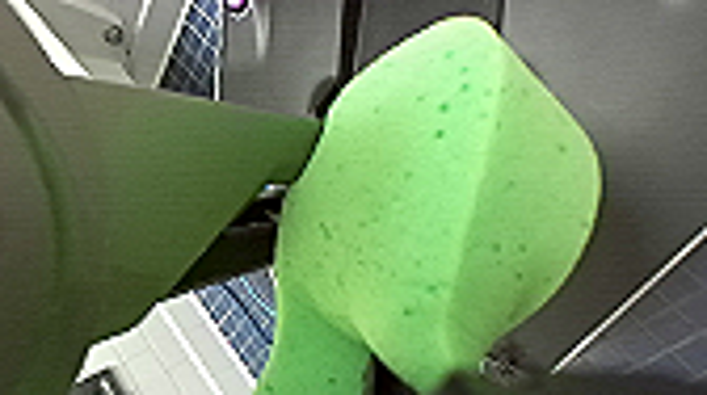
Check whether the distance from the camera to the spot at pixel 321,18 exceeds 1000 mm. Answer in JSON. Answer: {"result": false}
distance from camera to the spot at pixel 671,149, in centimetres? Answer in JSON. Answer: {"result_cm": 31.1}
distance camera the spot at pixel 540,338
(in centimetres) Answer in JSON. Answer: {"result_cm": 37.7}
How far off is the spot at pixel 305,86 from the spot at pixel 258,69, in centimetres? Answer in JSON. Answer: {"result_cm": 9.3}
